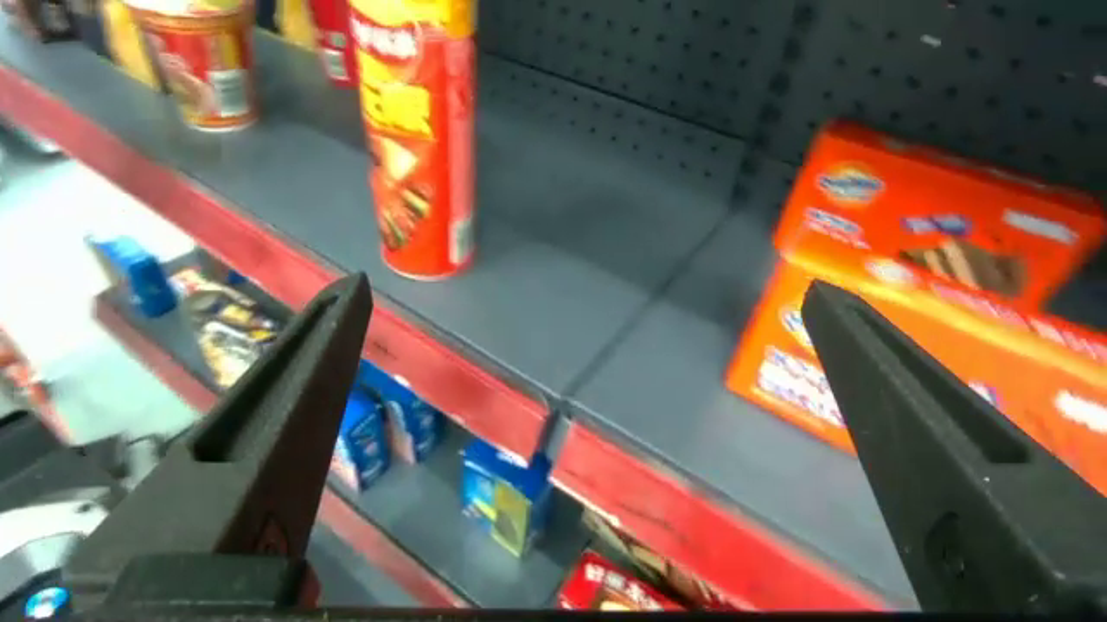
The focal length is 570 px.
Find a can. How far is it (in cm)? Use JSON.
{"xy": [412, 140], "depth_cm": 33.7}
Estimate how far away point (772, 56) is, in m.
0.465
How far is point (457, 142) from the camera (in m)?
0.347
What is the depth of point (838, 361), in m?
0.108
